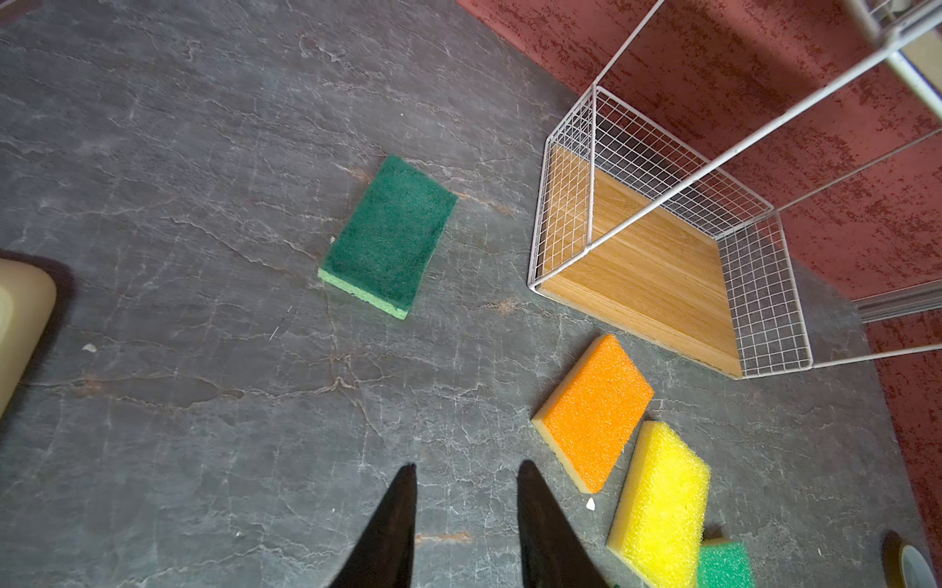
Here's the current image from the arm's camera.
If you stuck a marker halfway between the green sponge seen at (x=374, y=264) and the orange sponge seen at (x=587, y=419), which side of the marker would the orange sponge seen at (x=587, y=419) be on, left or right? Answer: right
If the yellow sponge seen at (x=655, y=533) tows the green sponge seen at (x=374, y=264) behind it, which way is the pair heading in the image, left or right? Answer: right
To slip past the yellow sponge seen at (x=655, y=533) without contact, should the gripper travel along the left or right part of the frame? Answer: left
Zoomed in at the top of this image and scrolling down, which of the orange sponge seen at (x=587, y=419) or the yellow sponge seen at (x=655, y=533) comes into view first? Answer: the orange sponge
